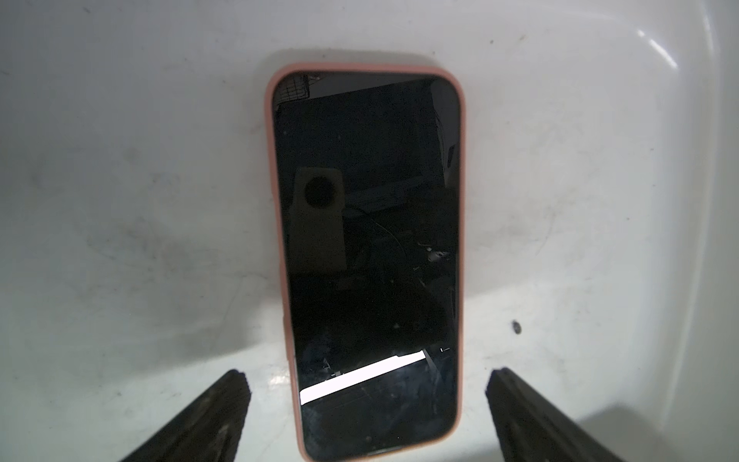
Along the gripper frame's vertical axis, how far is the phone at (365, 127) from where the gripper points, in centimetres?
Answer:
Move the gripper 7.8 cm up.
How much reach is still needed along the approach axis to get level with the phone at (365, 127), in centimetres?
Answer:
Around 3.8 cm forward.
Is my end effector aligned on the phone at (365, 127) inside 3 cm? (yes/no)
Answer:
no
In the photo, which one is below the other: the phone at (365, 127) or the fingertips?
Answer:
The fingertips appear below the phone at (365, 127) in the photo.
